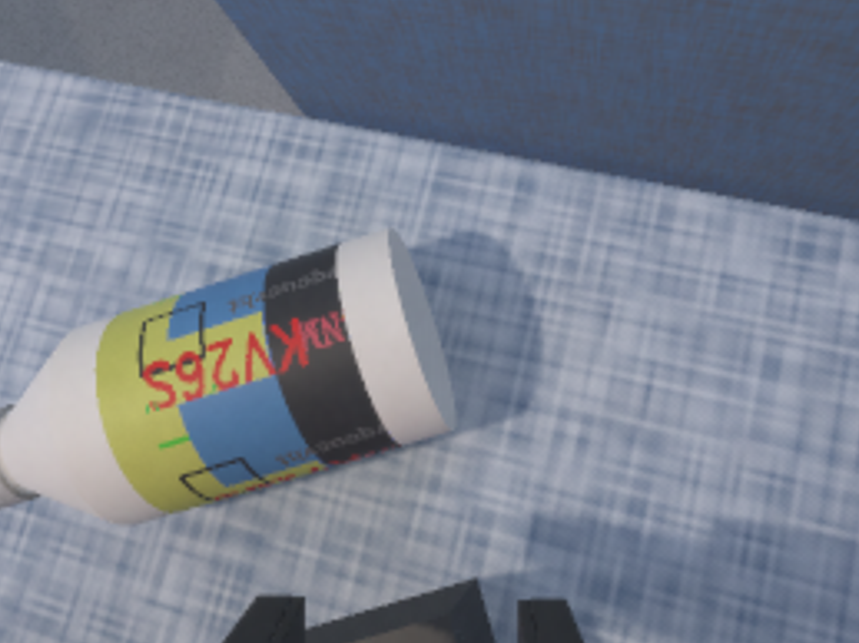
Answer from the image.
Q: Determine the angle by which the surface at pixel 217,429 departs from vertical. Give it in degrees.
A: 60
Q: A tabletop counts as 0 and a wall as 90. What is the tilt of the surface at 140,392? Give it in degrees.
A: 2
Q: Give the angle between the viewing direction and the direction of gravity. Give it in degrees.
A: 14
